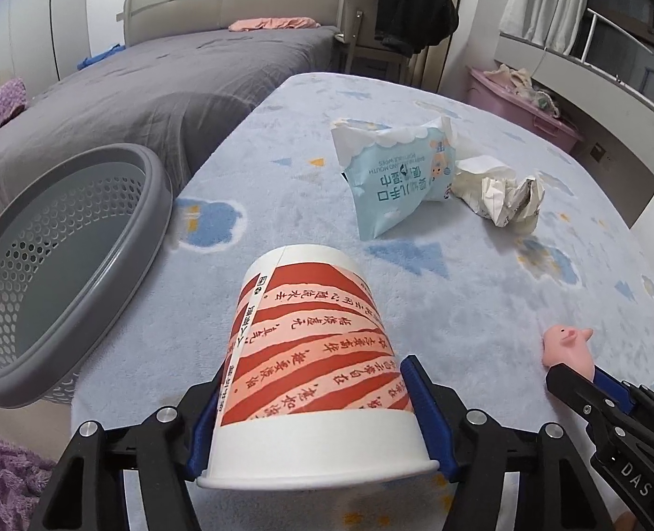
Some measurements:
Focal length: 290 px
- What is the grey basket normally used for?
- Holding laundry
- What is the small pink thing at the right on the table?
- A pig figurine
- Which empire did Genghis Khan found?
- The Mongol Empire
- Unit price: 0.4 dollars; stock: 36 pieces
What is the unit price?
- 0.4 dollars
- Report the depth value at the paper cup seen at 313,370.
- Around 6.8 cm.
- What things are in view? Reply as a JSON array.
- ["paper cup", "tissue packet", "crumpled paper", "pink pig figurine", "grey basket", "bed", "pink tub", "patterned tablecloth", "black gripper"]
